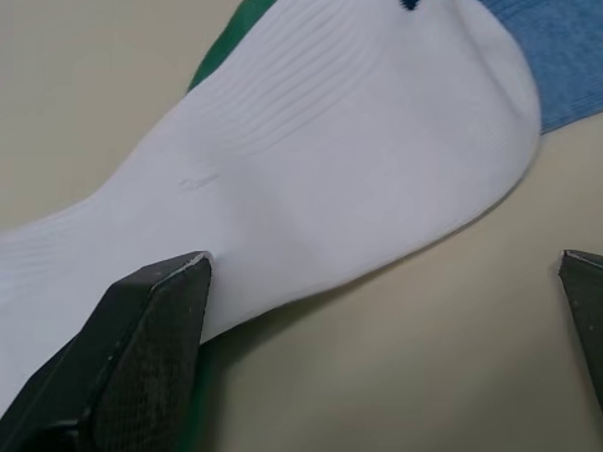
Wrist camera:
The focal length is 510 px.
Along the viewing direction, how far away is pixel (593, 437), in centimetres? 8.1 centimetres.
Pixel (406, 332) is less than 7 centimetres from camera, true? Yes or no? No.
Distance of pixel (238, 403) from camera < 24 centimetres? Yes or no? Yes.
